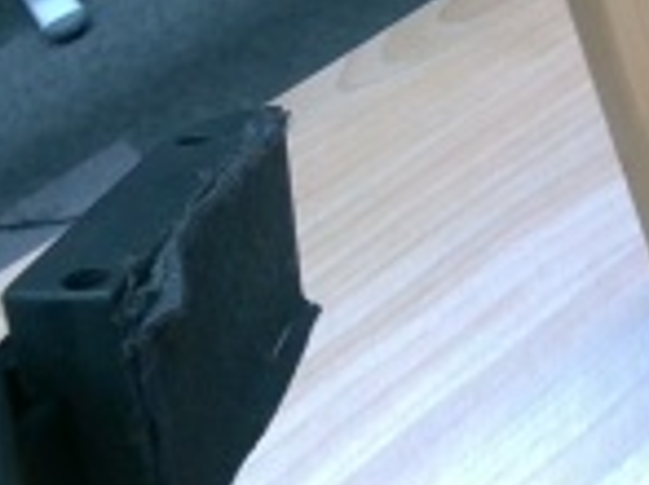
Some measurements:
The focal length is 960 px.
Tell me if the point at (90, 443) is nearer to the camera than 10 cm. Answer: yes
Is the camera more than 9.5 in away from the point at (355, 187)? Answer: yes
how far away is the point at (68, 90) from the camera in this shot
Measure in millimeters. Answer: about 1528 mm
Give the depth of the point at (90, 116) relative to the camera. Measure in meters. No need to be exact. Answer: about 1.48 m
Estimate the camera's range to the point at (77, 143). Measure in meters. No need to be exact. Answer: about 1.45 m
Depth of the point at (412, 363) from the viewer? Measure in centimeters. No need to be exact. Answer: about 27 cm
